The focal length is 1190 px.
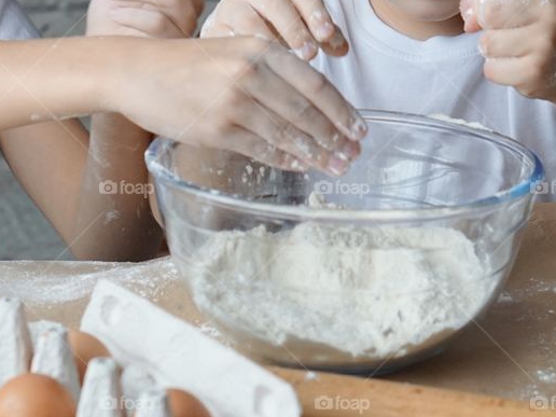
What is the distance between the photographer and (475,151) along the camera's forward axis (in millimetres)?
1066

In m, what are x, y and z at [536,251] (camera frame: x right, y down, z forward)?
(0.25, 0.04, 1.12)

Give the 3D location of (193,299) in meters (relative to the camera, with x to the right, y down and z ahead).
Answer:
(-0.07, 0.07, 0.92)

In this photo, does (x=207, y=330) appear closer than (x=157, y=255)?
Yes

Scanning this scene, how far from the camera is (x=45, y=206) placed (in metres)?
1.49

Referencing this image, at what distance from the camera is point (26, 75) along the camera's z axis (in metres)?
1.04

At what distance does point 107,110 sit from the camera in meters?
1.01

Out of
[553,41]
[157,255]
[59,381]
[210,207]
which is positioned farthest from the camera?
[157,255]

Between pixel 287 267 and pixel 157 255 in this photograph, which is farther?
pixel 157 255

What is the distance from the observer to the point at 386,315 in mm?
867

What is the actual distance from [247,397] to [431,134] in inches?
16.9

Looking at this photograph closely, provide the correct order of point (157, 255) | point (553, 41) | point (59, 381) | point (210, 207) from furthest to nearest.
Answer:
point (157, 255)
point (553, 41)
point (210, 207)
point (59, 381)

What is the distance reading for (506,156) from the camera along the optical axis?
1026mm

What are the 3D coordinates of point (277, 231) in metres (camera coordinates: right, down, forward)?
(0.00, 0.02, 0.91)

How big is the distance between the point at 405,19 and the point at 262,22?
1.34ft

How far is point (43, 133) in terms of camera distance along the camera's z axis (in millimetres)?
1472

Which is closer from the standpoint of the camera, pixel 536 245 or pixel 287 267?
pixel 287 267

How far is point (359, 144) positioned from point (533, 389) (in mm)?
226

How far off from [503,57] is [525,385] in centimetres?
32

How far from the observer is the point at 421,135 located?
1085 mm

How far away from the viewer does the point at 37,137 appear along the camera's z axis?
58.0 inches

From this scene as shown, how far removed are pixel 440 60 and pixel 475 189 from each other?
45 centimetres

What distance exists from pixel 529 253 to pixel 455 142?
14 centimetres
